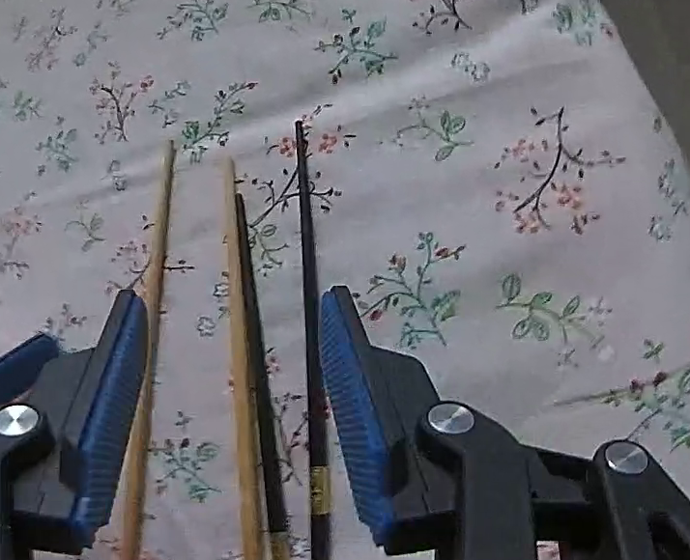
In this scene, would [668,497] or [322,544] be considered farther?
[322,544]

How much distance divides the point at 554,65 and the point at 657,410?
0.148m

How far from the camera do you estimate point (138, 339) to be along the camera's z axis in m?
0.105

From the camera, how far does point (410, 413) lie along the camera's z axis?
0.085m

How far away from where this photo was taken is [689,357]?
19.4 centimetres

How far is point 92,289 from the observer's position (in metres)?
0.305

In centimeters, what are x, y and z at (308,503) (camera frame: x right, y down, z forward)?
(-1.2, 9.3, 23.5)

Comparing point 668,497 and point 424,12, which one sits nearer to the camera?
point 668,497

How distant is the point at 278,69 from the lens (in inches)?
11.50

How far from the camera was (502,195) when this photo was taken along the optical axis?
23.4cm

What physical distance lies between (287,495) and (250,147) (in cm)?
16.6

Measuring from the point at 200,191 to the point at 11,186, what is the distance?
0.521 feet

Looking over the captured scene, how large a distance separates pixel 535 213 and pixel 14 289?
297mm

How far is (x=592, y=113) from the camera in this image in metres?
0.226

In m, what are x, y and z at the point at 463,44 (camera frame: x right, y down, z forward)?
(0.057, -0.105, 0.256)

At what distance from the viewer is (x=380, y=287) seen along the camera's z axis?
24.7 cm

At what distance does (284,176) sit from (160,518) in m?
0.174

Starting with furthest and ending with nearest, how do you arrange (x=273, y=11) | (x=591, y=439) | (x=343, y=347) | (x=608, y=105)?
1. (x=273, y=11)
2. (x=608, y=105)
3. (x=591, y=439)
4. (x=343, y=347)

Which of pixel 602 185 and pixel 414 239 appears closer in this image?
pixel 602 185

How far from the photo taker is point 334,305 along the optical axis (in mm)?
116

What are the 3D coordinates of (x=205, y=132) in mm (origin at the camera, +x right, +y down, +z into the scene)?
(-73, -77, 302)

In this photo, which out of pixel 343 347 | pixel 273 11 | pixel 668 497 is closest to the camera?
pixel 668 497
